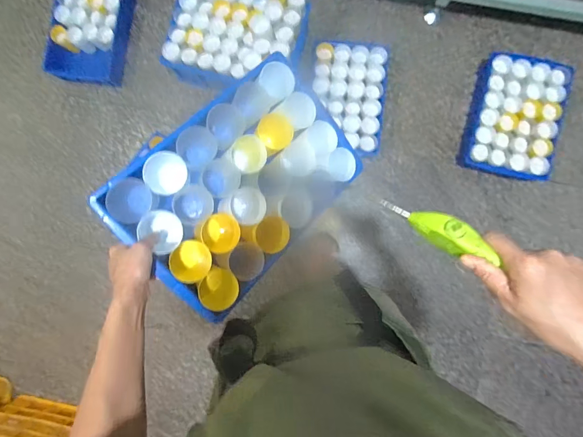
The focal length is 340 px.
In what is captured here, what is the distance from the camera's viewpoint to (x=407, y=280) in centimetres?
127.7

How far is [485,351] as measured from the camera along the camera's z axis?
3.976ft

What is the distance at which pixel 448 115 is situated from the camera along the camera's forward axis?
126.0 centimetres

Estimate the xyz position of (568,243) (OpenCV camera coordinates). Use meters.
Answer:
(0.963, 0.084, 1.236)

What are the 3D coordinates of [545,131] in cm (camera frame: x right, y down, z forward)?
(82.4, -28.7, 113.7)

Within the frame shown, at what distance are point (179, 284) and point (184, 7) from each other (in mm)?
1016

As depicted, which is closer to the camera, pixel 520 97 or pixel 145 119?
pixel 520 97

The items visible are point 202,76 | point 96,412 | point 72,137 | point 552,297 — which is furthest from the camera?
point 72,137

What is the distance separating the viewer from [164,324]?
1.274 m

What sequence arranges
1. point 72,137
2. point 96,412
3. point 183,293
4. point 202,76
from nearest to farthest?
point 96,412 → point 183,293 → point 202,76 → point 72,137

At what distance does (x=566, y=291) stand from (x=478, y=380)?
1128 mm

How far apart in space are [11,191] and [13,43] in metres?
0.587

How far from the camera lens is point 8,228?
4.253 feet

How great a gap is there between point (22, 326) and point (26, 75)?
0.993 m

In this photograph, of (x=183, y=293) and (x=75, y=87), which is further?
(x=75, y=87)

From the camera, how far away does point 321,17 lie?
1.232 metres

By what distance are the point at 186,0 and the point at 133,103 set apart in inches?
17.21

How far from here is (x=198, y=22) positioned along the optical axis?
1.101 meters

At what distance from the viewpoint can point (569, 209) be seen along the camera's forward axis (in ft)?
4.034

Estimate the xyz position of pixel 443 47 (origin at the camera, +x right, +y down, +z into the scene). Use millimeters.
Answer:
(546, -623, 1232)

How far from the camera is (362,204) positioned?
51.41 inches

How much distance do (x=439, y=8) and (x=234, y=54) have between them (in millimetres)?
722

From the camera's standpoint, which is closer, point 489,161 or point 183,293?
point 183,293
